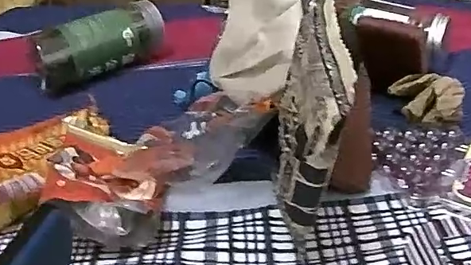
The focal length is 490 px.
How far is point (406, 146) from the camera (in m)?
0.34
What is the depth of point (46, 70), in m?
0.40
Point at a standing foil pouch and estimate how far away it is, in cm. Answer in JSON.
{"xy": [310, 121], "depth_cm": 21.7}
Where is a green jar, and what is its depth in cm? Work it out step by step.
Location: (99, 45)
Edge pixels: (88, 15), (110, 73)
Size in the image = sqrt((110 - 88)**2 + (73 - 15)**2) = 62 px
True size ~ 5.8 cm
Depth = focal length * true size / size in the image = 490 * 5.8 / 62 = 45.8 cm
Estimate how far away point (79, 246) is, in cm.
26.1
